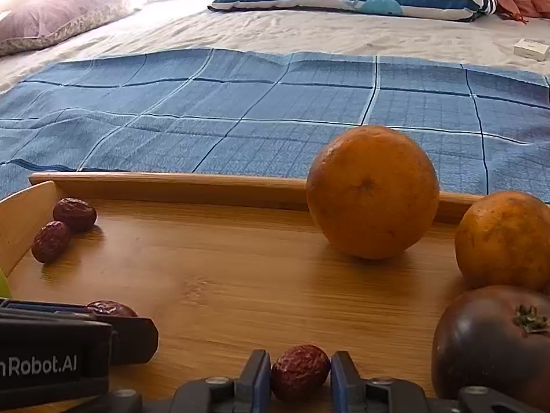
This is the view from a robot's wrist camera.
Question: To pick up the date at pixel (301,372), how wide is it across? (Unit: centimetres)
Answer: Width-wise, the date at pixel (301,372) comes in at 2.4 centimeters.

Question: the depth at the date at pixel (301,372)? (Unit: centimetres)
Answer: From the lens, the date at pixel (301,372) is about 14.5 centimeters away.

